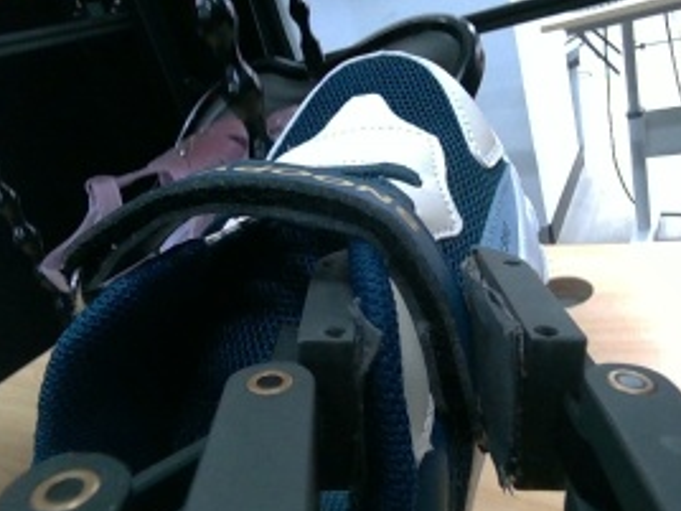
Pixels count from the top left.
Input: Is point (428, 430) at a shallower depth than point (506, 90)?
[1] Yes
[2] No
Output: [1] Yes
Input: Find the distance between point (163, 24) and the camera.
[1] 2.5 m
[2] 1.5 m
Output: [2] 1.5 m
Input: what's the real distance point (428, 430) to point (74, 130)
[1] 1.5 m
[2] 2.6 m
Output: [1] 1.5 m
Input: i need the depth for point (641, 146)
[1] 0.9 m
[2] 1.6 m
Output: [2] 1.6 m
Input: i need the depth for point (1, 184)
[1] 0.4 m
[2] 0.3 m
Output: [1] 0.4 m
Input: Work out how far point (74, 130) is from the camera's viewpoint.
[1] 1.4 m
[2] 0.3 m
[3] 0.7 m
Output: [1] 1.4 m
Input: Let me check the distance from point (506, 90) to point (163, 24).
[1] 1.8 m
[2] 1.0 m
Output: [2] 1.0 m
